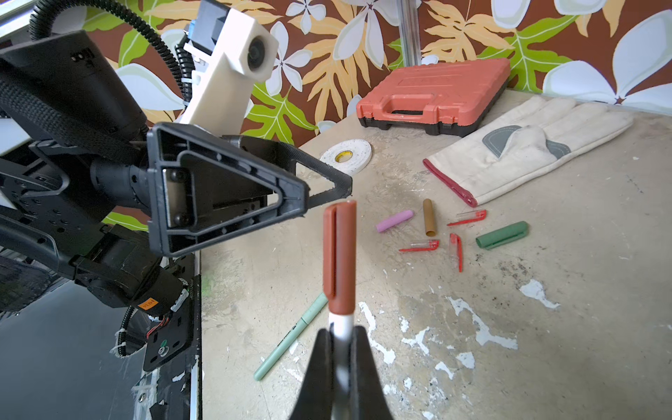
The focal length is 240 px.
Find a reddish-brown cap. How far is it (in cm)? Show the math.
Position in the image: (339, 213)
Edge pixels: (323, 257), (355, 258)
Size in pixels = √((355 − 323)² + (258 − 257)²) = 32 px
Real size ≈ 1.2 cm
Depth = focal length × real size ÷ size in pixels = 240 × 1.2 ÷ 32 = 9.0 cm
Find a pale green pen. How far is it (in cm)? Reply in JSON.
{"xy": [306, 318], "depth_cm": 29.9}
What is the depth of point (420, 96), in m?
0.475
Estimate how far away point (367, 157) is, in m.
0.486
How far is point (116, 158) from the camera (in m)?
0.171
